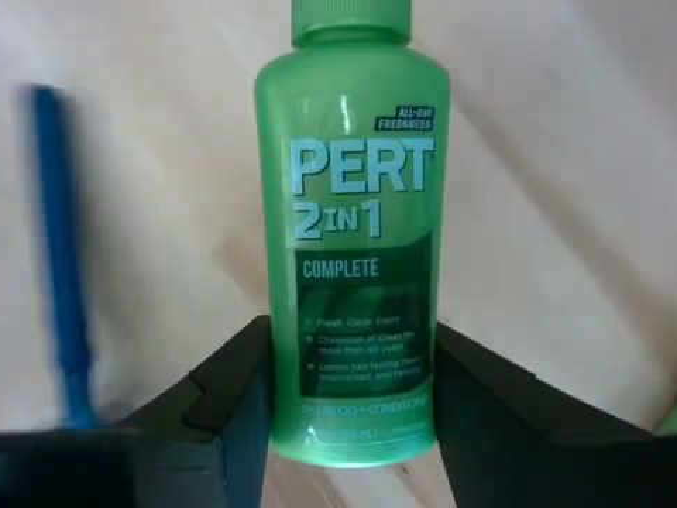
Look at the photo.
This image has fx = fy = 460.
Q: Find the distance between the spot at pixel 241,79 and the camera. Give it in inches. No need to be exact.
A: 6
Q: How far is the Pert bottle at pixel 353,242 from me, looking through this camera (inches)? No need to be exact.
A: 3
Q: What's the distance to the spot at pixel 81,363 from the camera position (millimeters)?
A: 127
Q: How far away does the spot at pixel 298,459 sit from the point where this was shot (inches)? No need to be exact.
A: 4
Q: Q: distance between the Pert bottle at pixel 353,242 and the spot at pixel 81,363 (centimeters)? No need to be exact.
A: 10
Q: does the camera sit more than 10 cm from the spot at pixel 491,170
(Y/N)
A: Y
